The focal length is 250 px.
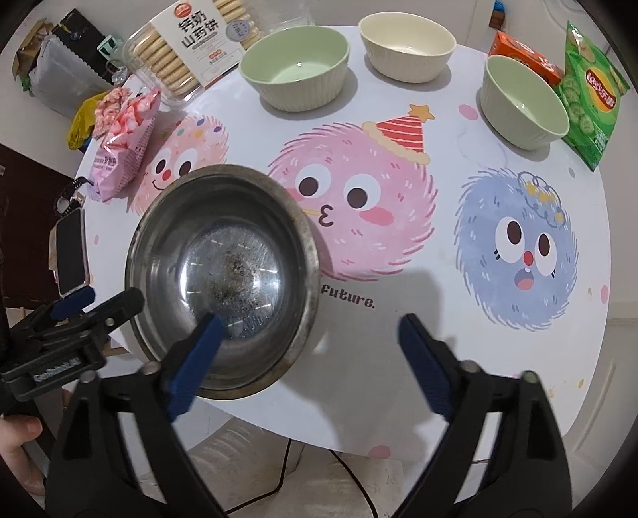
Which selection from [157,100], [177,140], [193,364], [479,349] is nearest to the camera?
[193,364]

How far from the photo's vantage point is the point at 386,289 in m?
0.197

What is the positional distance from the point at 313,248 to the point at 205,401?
205mm

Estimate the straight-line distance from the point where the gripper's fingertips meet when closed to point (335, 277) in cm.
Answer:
8.2

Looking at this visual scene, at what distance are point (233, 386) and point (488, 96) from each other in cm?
36.2

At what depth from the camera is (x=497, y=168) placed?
7.49 inches

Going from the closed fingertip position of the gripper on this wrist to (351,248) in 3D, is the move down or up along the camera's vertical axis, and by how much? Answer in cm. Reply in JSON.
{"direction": "up", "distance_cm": 3.8}

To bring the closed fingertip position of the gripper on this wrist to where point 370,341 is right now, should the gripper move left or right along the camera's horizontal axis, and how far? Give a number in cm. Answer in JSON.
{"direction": "right", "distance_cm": 5.1}

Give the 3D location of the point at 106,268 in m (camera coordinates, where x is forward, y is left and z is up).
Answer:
(0.272, 0.300, -0.027)

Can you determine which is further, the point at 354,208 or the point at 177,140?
the point at 177,140

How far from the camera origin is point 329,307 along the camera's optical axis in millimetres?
204

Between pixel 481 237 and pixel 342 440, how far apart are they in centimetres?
22.9

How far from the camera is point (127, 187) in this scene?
0.289 m

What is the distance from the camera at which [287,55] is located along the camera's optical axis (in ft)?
0.772

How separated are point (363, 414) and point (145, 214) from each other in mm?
274

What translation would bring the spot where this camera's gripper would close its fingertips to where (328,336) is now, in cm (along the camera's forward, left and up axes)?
(7.0, -1.6, -3.7)

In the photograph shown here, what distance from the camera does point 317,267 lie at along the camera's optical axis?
0.156 metres

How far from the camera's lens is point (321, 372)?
0.195 m

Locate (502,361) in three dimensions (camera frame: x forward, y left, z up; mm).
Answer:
(160, -184, -105)

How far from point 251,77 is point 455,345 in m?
0.341

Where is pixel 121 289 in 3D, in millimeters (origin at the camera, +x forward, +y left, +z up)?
(259, 255, -53)

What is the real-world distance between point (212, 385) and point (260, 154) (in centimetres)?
22.7

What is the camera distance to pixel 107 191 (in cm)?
23.2

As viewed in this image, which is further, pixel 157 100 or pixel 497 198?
pixel 157 100

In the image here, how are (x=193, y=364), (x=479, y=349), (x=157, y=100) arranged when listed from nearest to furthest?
(x=193, y=364), (x=479, y=349), (x=157, y=100)

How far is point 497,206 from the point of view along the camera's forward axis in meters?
0.185

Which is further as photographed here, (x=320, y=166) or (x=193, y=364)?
(x=320, y=166)
